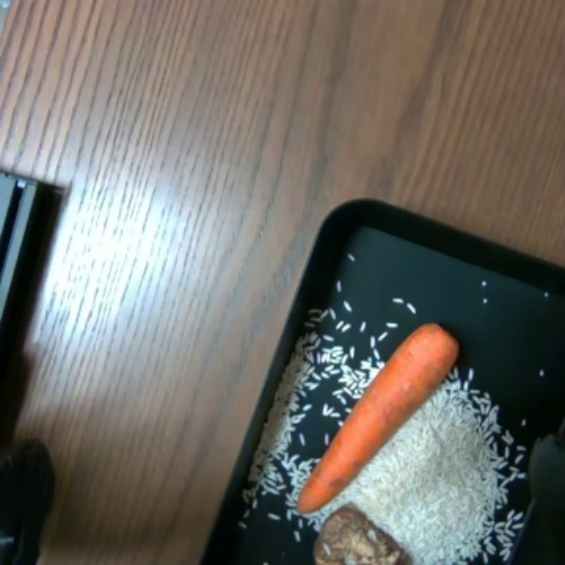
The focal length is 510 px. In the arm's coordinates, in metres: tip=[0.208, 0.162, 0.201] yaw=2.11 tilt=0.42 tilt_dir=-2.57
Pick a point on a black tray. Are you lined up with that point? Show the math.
Black tray: pixel (559, 335)
Going straight down, the gripper lands at: (295, 330)
Error right in the picture ≈ 0.156 m
Error up in the picture ≈ -0.001 m
Picture right, in the arm's axes = (cos(yaw), sin(yaw)) = (cos(2.11), sin(2.11)) = (-0.513, 0.858)
Picture up, in the arm's axes = (-sin(yaw), cos(yaw)) = (-0.858, -0.513)
Move = error right × picture right + error up × picture up = 0.156 × (-0.513, 0.858) + (-0.001) × (-0.858, -0.513) = (-0.079, 0.134) m
Goal = tip + move = (0.208, 0.162) + (-0.079, 0.134) = (0.129, 0.296) m
Distance to move = √((-0.079)² + 0.134²) = 0.156 m
Lined up (within 0.02 m)? 0.156 ≥ 0.02, so no
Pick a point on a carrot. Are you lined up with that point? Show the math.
Carrot: pixel (408, 379)
Going straight down, the gripper lands at: (295, 330)
Error right in the picture ≈ 0.062 m
Error up in the picture ≈ -0.023 m
Picture right, in the arm's axes = (cos(yaw), sin(yaw)) = (cos(2.11), sin(2.11)) = (-0.513, 0.858)
Picture up, in the arm's axes = (-sin(yaw), cos(yaw)) = (-0.858, -0.513)
Move = error right × picture right + error up × picture up = 0.062 × (-0.513, 0.858) + (-0.023) × (-0.858, -0.513) = (-0.012, 0.065) m
Goal = tip + move = (0.208, 0.162) + (-0.012, 0.065) = (0.196, 0.227) m
Distance to move = √((-0.012)² + 0.065²) = 0.066 m
Lined up (within 0.02 m)? 0.066 ≥ 0.02, so no
